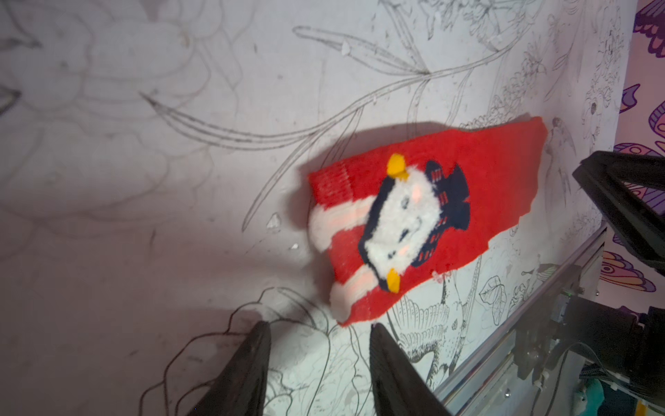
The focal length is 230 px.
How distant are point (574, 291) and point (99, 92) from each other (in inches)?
20.79

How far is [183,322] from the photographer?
0.08m

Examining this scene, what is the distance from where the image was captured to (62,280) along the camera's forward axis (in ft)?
0.21

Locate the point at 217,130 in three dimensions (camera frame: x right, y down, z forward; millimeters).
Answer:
(-35, -23, 78)

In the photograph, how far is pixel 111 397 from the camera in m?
0.07

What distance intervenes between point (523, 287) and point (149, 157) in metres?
0.35

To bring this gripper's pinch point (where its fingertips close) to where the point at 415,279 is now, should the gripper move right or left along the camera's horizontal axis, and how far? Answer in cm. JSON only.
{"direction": "right", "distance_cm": 4.8}

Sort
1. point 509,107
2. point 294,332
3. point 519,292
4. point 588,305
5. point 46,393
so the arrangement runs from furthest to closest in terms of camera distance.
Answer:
point 588,305, point 519,292, point 509,107, point 294,332, point 46,393

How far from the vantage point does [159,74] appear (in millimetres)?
69

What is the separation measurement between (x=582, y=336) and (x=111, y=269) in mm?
432

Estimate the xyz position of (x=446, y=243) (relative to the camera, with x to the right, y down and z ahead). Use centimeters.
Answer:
(7.1, 2.1, 13.1)

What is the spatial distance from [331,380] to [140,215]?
4.51 inches

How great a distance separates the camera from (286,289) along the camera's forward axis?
100mm

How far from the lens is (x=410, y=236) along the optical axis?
0.11 metres

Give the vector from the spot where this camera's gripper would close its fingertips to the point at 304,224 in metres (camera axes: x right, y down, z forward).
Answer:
(-0.007, -0.042, 0.005)

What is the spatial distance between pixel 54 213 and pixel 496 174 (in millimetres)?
231

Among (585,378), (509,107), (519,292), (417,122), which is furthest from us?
(585,378)

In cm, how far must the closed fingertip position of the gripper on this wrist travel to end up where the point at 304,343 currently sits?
1.9

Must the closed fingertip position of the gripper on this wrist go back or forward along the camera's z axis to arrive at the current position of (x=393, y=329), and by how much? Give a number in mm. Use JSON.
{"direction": "forward", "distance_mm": 49}

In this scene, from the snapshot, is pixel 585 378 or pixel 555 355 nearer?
pixel 555 355

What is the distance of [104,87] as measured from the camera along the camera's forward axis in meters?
0.06

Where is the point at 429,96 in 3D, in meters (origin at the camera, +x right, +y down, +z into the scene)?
(0.063, -0.058, 0.134)

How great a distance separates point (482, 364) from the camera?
22.1 centimetres

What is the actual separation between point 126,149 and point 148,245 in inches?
1.08

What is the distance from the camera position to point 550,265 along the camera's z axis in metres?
0.30

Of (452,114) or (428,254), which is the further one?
(452,114)

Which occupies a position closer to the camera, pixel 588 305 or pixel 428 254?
pixel 428 254
